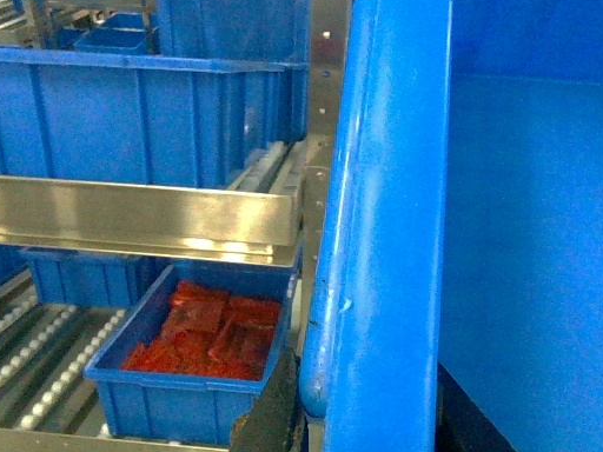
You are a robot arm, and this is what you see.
Query: Compare the surface at (484, 276) with the surface at (247, 299): which one is closer to the camera?
Result: Looks like the surface at (484, 276).
Query: please estimate depth for the surface at (419, 354)
No need to be exact.
Result: Depth: 7 cm.
Query: Please report the distance between the lens and the surface at (602, 160). No need to be exact.
Result: Estimated at 25 cm.
Query: What's farther from the viewpoint: the surface at (311, 383) or the surface at (284, 174)?
Result: The surface at (284, 174) is deeper.
Query: distance camera the surface at (77, 371)
No need to be exact.
Result: Maybe 118 cm.
